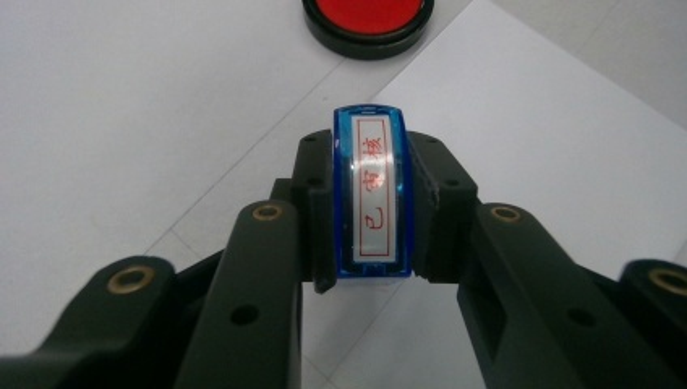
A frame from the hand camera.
### How much distance separates the camera from the glossy blue plastic stamp near (x=373, y=195)? Measure in centimeters. No need to be exact. Tell me briefly.
10 cm from the camera.

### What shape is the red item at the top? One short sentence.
It looks round, though its top is cut off by the photo's edge.

### Tell me the distance from the viewpoint to point (x=313, y=18). Measure in centimeters. No need to be exact. Tell me briefly.
About 17 cm.

### How far from the camera would you say point (x=358, y=268) is? Measure in centimeters. No need to be exact. Tell me briefly.
Estimated at 10 cm.

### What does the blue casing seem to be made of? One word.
Plastic

### What's the camera depth reading for point (x=383, y=128)? Measure in centimeters. No need to be exact. Tell me briefly.
11 cm from the camera.

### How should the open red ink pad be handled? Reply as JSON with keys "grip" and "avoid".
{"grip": "hold it by the black outer rim and keep it level", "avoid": "touching the red surface"}

